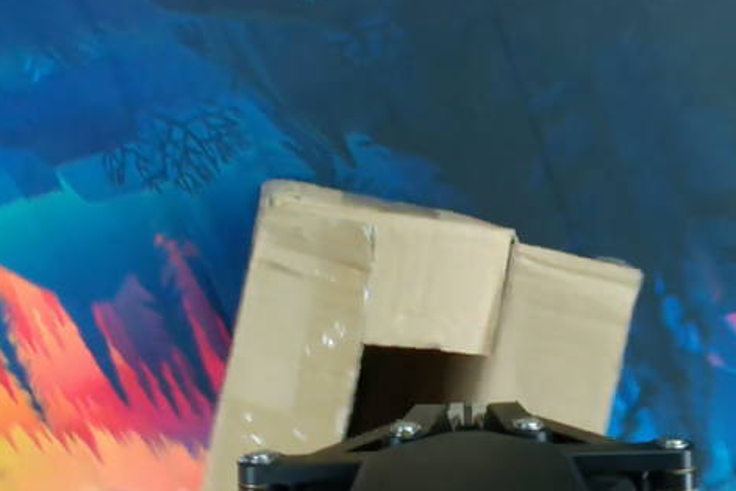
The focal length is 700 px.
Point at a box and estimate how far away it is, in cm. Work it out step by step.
Position in the image: (505, 332)
Endpoints: (235, 340), (608, 416)
Apparent size = √((608 - 235)² + (416 - 340)²) = 381 px
True size ≈ 16.0 cm
Depth = focal length × true size / apparent size = 700 × 16.0 / 381 = 29.4 cm
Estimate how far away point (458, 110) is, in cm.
44.4
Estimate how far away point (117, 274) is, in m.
0.397
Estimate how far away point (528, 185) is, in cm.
46.3
